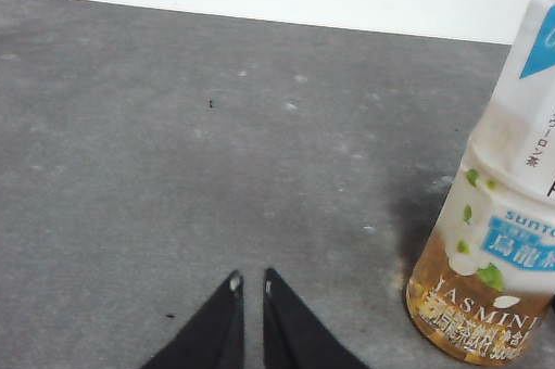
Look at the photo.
To be level with the jasmine bottle at (x=514, y=189), the gripper must still advance 78 mm.
Aligning the TCP with the jasmine bottle at (x=514, y=189) requires a shift to the right.
